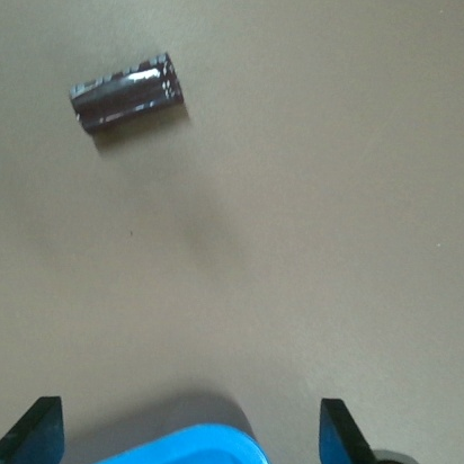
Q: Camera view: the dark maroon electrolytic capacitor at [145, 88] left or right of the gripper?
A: left
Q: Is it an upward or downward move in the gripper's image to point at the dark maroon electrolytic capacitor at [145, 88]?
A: up
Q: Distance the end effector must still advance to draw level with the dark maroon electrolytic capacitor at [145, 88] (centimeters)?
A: approximately 9.3 cm
